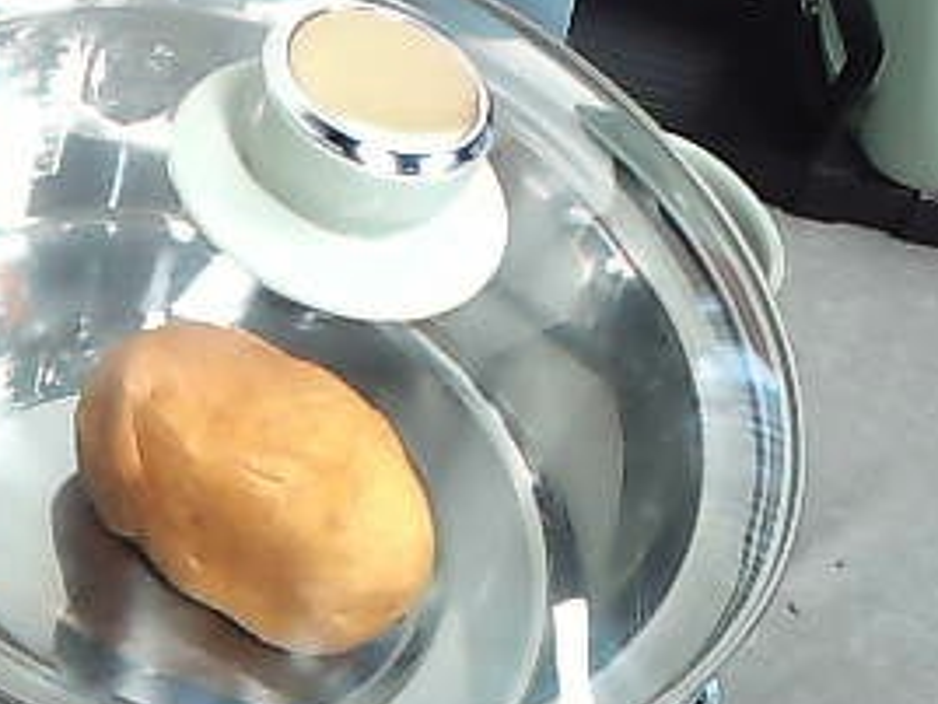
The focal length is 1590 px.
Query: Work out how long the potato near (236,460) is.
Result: 0.091 meters
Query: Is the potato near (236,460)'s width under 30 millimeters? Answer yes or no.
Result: No
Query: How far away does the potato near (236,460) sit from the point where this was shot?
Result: 0.355 meters
